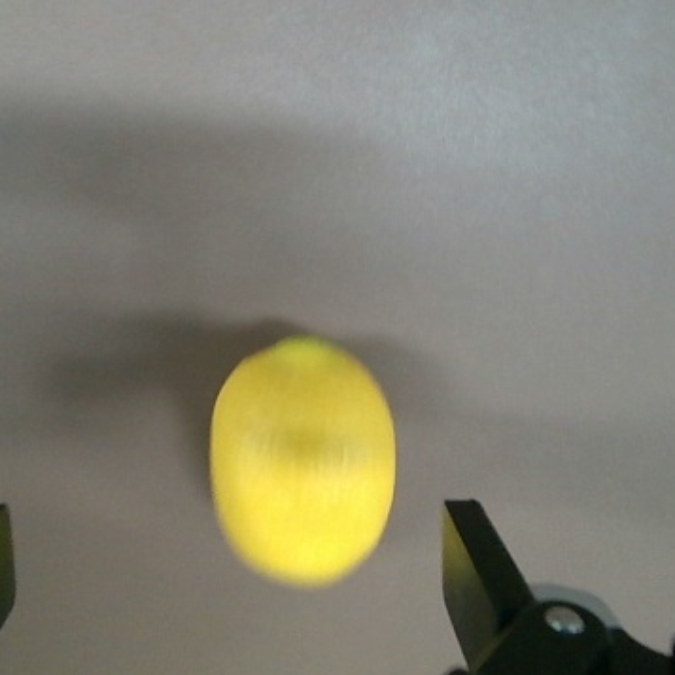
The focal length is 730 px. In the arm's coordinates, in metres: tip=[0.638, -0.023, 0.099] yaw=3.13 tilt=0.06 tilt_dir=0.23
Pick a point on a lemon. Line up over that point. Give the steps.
Lemon: at (305, 460)
Going straight down, the gripper lands at: (244, 445)
Offset right in the picture ≈ 0.017 m
Offset up in the picture ≈ -0.002 m
Picture right, in the arm's axes = (cos(yaw), sin(yaw)) = (cos(3.13), sin(3.13)) = (-1.000, 0.012)
Picture up, in the arm's axes = (-sin(yaw), cos(yaw)) = (-0.012, -1.000)
Move = offset right · picture right + offset up · picture up = 0.017 · (-1.000, 0.012) + (-0.002) · (-0.012, -1.000) = (-0.017, 0.002) m
New position = tip + move = (0.638, -0.023) + (-0.017, 0.002) = (0.621, -0.021) m
Distance to move = √((-0.017)² + 0.002²) = 0.017 m
Lined up before moving (within 0.02 m)? 0.017 < 0.02, so yes
